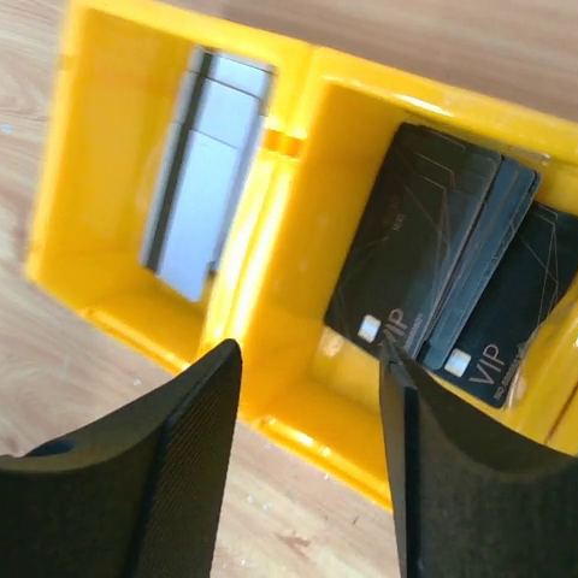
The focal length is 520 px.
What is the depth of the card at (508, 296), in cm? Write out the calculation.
Physical span ≈ 2.7 cm
Endpoints: (488, 285), (545, 317)
Apparent span = √((545 - 488)² + (317 - 285)²) = 65 px
Depth = focal length · physical span / apparent span = 520 · 2.7 / 65 = 21.6 cm
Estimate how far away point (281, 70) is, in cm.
18.0
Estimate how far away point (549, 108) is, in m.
0.215
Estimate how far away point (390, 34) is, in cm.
23.9
